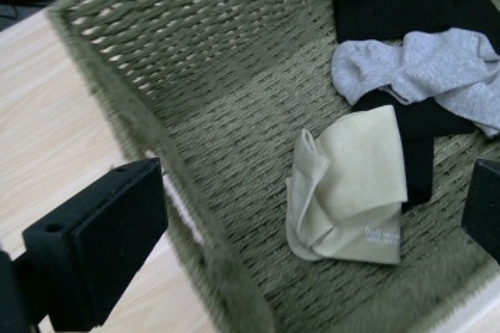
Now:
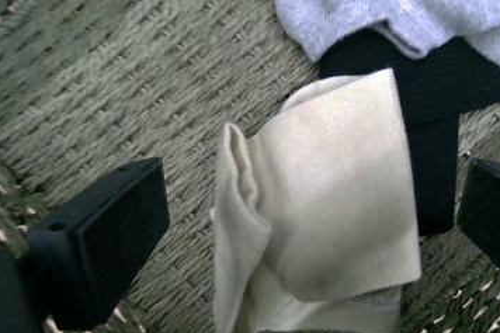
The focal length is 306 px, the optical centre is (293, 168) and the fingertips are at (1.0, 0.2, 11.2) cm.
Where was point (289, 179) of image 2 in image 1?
[337, 153]
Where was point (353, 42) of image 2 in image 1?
[373, 96]
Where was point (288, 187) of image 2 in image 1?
[336, 157]
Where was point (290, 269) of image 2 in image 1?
[334, 199]
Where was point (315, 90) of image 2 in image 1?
[352, 115]
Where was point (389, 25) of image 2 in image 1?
[391, 87]
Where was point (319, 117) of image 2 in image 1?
[354, 124]
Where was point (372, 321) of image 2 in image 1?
[382, 252]
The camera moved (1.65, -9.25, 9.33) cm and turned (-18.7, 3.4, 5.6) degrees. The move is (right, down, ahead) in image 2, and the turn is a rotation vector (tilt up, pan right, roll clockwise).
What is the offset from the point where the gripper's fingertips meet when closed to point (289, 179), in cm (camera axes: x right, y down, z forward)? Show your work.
In image 1: (337, 153)
Lens distortion: small
With the camera's turn undone = (337, 153) rotated by (18.7, -3.4, -5.6) degrees = (314, 44)
Parallax in y = 44 − 179 = -135 px
Pixels from centre = 44 − 168 = -124 px
Depth = (focal length × move down − pixels from centre × move ahead) / parallax = (306 × (-9.25) − (-124) × 9.33) / (-135) = (-2830.5 − (-1156.92)) / (-135) = -1673.58 / (-135) = 12.4 cm
Right of the camera = (x − centre x) × depth / focal length = (289 − 293) × 12.4 / 306 = -0.2 cm
Down from the camera = (y − centre y) × depth / focal length = (179 − 168) × 12.4 / 306 = 0.4 cm
Offset = (right, down, depth) − fingertips = (-0.2, 0.4, 12.4) − (1.0, 0.2, 11.2) = (-1.2, 0.2, 1.2) cm
Between the fingers? maybe
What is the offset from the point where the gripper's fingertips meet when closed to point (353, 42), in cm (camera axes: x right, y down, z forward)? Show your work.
In image 1: (373, 96)
Lens distortion: small
With the camera's turn undone = (373, 96) rotated by (18.7, -3.4, -5.6) degrees = (351, -29)
Parallax in y = -29 − 42 = -71 px
Pixels from centre = -29 − 168 = -197 px
Depth = (focal length × move down − pixels from centre × move ahead) / parallax = (306 × (-9.25) − (-197) × 9.33) / (-71) = (-2830.5 − (-1838.01)) / (-71) = -992.49 / (-71) = 14.0 cm
Right of the camera = (x − centre x) × depth / focal length = (353 − 293) × 14.0 / 306 = 2.7 cm
Down from the camera = (y − centre y) × depth / focal length = (42 − 168) × 14.0 / 306 = -5.8 cm
Offset = (right, down, depth) − fingertips = (2.7, -5.8, 14.0) − (1.0, 0.2, 11.2) = (1.7, -6.0, 2.8) cm
Between the fingers? no
